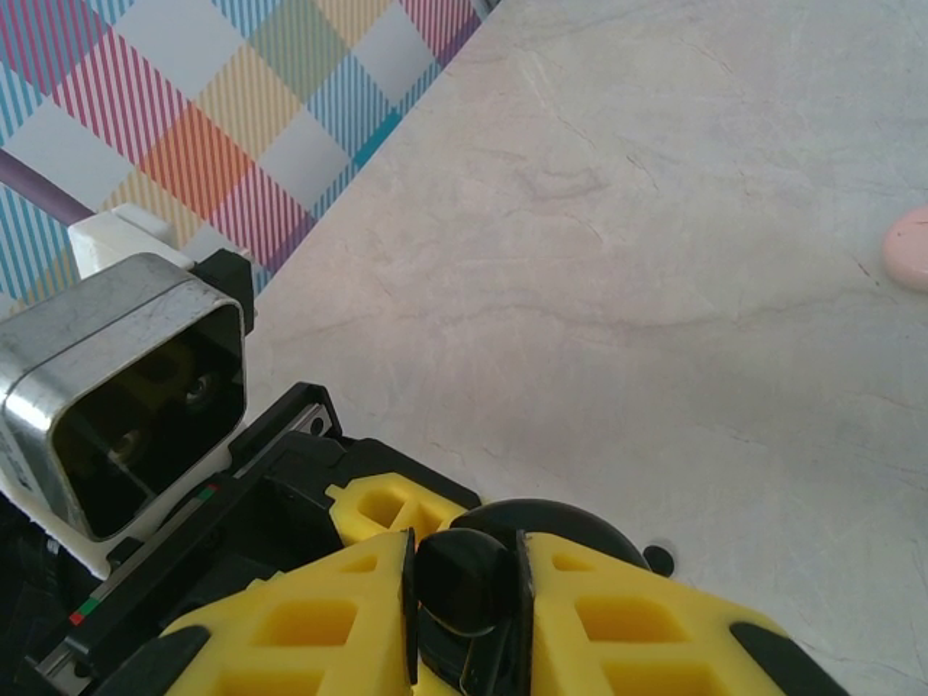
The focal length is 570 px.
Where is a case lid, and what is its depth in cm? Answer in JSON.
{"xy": [569, 524], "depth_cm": 11.7}
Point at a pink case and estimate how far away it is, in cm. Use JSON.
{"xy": [911, 247], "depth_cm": 28.2}
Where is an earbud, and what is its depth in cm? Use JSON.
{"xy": [464, 580], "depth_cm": 8.7}
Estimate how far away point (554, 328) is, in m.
0.398
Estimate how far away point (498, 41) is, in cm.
64.7
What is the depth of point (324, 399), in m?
0.183
